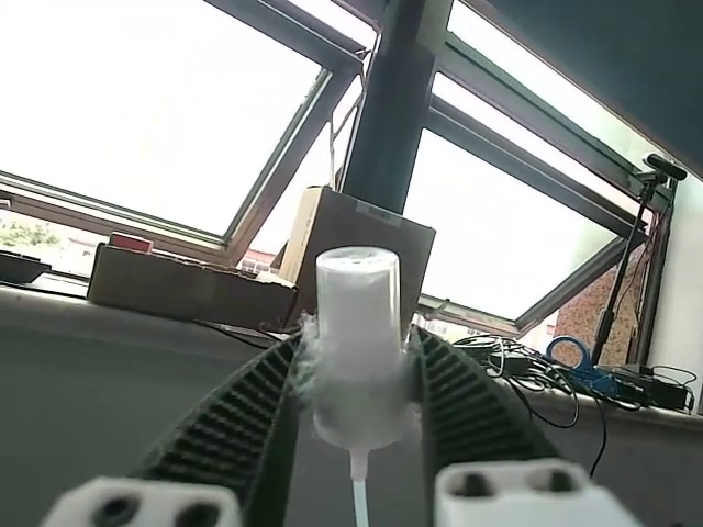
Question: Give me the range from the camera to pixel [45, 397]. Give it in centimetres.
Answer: ~43.4 centimetres

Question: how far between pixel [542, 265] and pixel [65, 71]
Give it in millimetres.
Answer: ~1378 millimetres

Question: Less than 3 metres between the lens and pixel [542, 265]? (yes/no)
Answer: Yes

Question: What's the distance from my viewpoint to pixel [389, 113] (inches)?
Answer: ~32.5 inches

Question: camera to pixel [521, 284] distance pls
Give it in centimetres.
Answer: ~157.9 centimetres

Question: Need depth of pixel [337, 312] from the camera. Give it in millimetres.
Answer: ~110 millimetres

